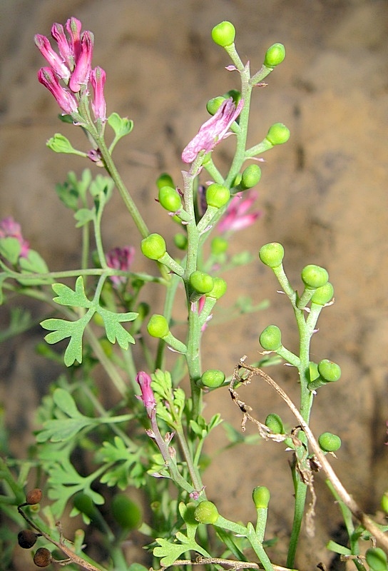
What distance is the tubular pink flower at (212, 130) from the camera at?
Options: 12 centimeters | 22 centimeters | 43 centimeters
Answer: 12 centimeters
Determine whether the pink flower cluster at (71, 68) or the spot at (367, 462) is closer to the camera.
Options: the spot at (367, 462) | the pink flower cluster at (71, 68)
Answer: the pink flower cluster at (71, 68)
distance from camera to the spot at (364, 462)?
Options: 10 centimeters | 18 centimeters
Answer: 18 centimeters
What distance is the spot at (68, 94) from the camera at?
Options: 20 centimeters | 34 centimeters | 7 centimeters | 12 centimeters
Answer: 12 centimeters
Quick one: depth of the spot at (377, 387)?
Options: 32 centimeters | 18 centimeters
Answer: 18 centimeters
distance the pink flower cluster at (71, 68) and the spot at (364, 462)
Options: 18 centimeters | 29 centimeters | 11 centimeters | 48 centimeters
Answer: 11 centimeters
